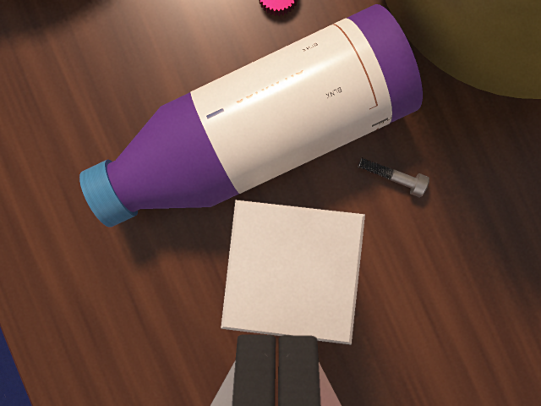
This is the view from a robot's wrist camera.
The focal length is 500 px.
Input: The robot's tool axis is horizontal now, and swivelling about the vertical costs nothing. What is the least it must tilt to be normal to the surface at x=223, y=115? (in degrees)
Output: 80
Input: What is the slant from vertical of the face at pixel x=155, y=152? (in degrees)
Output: 65
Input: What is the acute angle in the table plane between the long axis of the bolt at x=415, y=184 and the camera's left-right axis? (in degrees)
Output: 22
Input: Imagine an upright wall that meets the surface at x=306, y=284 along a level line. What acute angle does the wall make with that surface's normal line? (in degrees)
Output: 0
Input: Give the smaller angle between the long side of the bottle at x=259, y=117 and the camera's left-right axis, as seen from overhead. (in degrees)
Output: 25
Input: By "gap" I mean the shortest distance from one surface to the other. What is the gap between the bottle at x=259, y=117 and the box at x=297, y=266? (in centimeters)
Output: 1
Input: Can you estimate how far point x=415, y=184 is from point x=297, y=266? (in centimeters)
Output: 14
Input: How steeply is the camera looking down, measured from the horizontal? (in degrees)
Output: 87
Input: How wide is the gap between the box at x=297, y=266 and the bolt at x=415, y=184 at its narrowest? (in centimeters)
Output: 3
